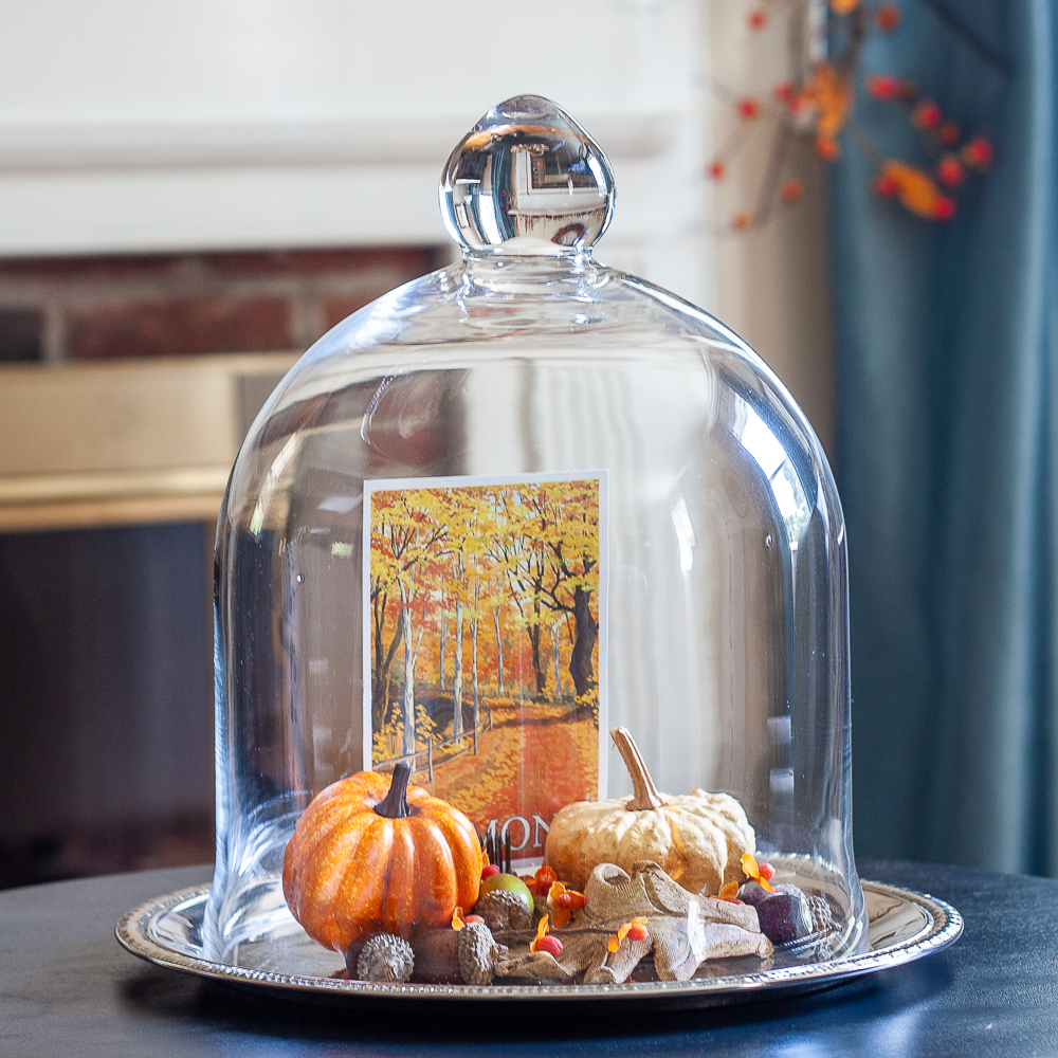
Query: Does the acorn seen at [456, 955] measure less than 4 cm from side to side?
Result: Yes
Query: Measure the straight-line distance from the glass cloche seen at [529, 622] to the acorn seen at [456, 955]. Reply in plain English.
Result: Roughly 13.9 cm.
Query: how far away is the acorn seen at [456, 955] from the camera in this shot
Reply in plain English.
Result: 76.8 cm, roughly.
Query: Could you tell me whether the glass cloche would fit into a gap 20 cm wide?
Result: No
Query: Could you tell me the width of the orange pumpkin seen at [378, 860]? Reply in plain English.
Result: Maybe 7.5 cm.
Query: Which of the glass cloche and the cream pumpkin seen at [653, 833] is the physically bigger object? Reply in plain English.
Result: It'd be the glass cloche.
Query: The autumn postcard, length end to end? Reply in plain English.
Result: Roughly 15.2 cm at its longest.
